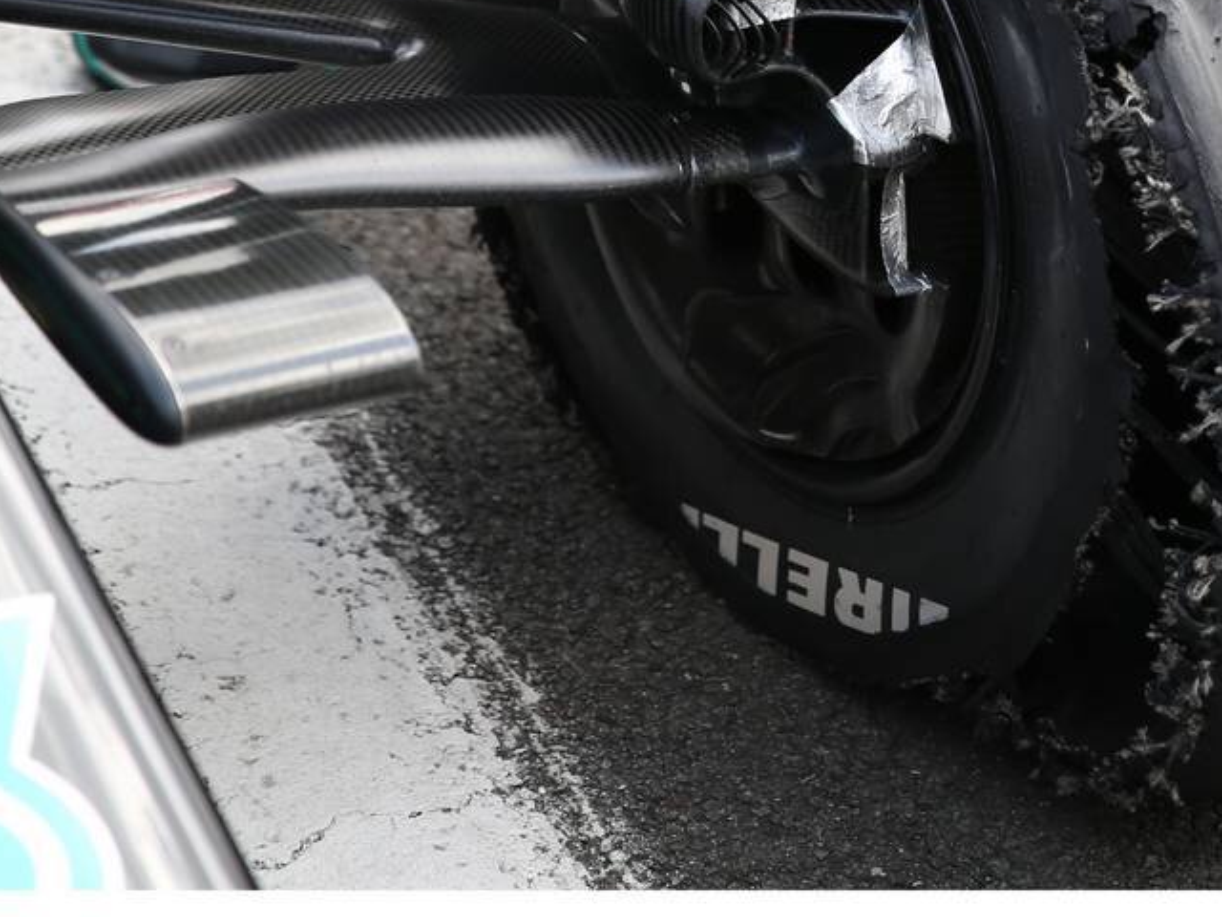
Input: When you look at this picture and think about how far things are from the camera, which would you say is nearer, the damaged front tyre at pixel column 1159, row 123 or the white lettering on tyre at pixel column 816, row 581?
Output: Looks like the damaged front tyre.
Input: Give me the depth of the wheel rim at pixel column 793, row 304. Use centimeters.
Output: It's 196.5cm away.
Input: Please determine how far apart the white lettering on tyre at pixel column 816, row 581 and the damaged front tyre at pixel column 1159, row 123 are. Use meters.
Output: Close to 0.415m.
